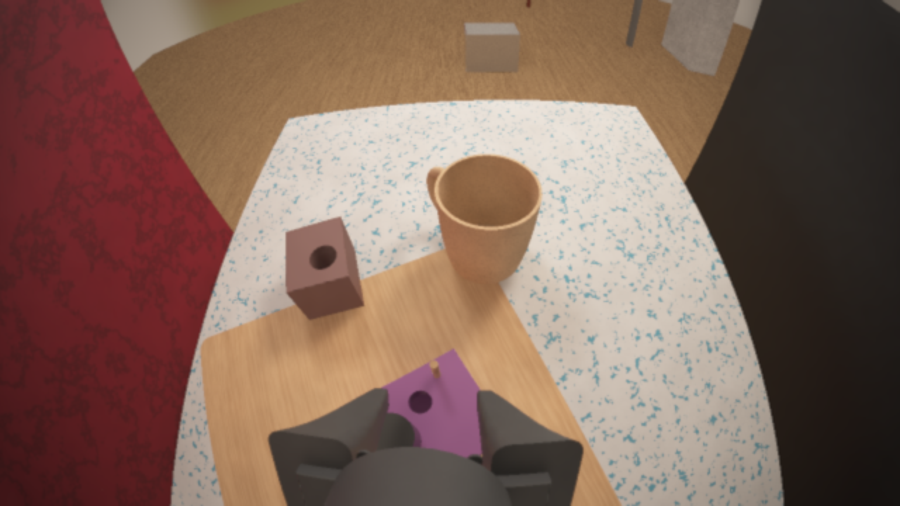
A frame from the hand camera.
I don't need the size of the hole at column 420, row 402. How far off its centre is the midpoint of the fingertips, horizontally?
20 mm
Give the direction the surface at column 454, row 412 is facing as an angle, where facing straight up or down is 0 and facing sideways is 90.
0 deg
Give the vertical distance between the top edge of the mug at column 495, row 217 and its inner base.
82 mm
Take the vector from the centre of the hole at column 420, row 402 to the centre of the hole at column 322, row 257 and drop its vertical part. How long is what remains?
133 mm
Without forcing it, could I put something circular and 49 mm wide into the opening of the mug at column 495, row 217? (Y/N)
Y
